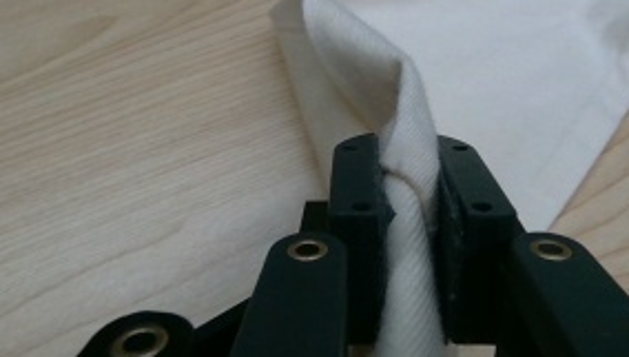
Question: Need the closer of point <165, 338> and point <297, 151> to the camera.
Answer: point <165, 338>

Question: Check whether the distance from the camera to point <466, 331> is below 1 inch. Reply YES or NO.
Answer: NO

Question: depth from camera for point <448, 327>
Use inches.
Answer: 3.3 inches

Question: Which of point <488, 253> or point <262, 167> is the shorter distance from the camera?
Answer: point <488, 253>

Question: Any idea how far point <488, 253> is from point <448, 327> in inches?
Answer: 0.6 inches

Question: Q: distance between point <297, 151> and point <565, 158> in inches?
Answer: 3.6 inches

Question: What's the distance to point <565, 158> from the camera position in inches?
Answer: 6.1 inches

